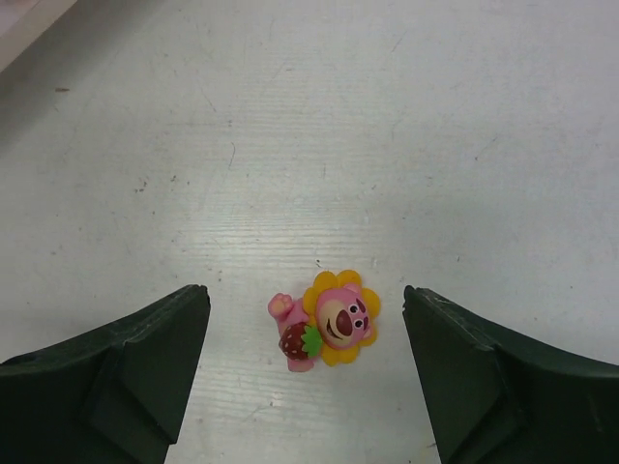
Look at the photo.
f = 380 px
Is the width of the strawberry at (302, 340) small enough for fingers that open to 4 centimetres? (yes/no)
yes
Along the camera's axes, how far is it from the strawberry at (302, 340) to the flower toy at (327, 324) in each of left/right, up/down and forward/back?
1.4 centimetres right, 0.8 centimetres up, 0.4 centimetres forward
